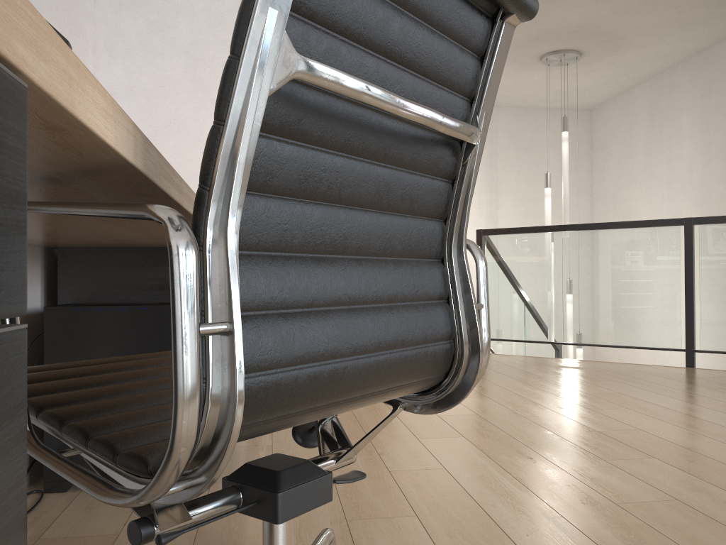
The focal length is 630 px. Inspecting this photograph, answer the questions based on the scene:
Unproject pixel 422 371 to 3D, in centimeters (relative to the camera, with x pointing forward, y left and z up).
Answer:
(87, -8, -14)

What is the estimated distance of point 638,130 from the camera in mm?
6844

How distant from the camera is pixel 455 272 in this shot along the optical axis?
0.92 metres

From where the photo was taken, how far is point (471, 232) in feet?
23.3

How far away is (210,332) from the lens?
21.1 inches

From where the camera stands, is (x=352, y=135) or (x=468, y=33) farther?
(x=468, y=33)

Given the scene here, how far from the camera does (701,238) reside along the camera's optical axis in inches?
164

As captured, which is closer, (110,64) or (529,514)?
(529,514)

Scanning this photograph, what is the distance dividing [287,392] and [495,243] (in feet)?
15.0

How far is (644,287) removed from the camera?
438cm

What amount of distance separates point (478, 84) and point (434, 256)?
0.25 meters

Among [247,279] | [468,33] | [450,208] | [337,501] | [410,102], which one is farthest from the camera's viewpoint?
[337,501]

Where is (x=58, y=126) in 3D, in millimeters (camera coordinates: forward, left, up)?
(446, 216, 103)

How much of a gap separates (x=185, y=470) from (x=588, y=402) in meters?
2.82

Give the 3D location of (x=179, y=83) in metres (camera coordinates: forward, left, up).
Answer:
(2.67, 0.78, 0.80)

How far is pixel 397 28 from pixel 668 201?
641 cm

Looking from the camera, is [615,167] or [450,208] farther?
[615,167]

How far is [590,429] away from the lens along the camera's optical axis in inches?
98.0

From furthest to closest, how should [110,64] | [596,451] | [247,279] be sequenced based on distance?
1. [110,64]
2. [596,451]
3. [247,279]

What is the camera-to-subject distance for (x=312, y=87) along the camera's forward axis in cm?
64

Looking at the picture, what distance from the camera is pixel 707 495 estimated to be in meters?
1.73

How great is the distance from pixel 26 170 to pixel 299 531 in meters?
1.35

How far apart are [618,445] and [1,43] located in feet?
7.71
